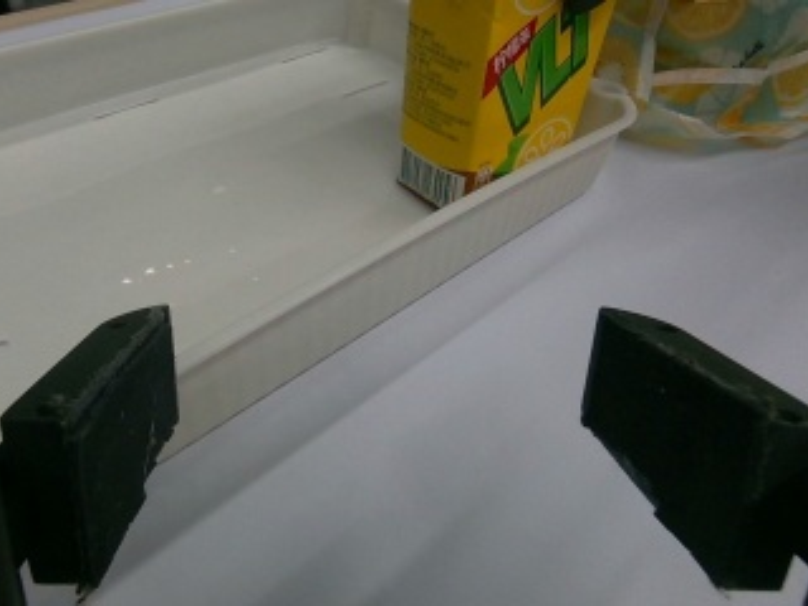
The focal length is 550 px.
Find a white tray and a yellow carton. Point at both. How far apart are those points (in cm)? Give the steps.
White tray: at (64, 180), depth ~ 24.5 cm
Yellow carton: at (501, 54), depth ~ 18.7 cm
Gap in the image plane ~ 18.1 cm
Depth gap = 24.5 - 18.7 = 5.8 cm
Straight-line distance = sqrt(gap in the image plane**2 + depth gap**2) = sqrt(18.1**2 + 5.8**2) = 19.0 cm
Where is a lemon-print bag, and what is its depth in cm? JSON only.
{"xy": [741, 69], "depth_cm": 28.3}
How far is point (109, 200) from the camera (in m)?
0.236
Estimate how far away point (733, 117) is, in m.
0.297
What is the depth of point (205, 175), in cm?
25.1
